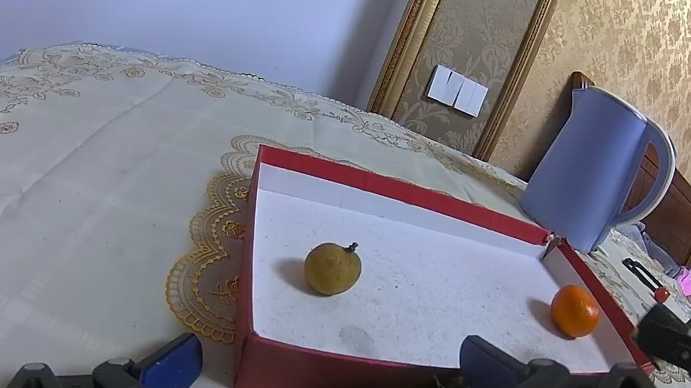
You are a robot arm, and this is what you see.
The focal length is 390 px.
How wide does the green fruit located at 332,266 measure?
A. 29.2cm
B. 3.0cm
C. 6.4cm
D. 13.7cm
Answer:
B. 3.0cm
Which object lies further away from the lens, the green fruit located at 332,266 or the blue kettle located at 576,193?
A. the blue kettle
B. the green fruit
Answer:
A. the blue kettle
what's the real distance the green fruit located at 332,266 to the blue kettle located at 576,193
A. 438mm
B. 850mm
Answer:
A. 438mm
